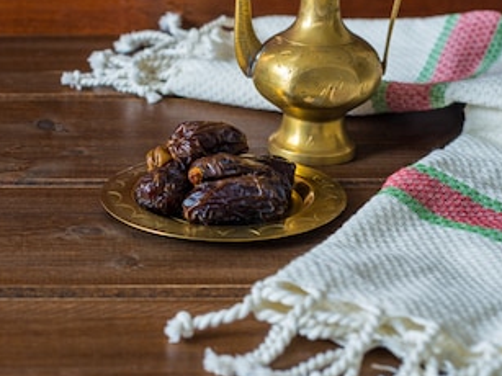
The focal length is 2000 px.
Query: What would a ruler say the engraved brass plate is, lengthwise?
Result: 9.9 cm
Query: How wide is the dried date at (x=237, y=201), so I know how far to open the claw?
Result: 1.9 cm
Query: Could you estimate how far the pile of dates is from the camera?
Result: 82.1 cm
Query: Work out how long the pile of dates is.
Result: 6.1 cm
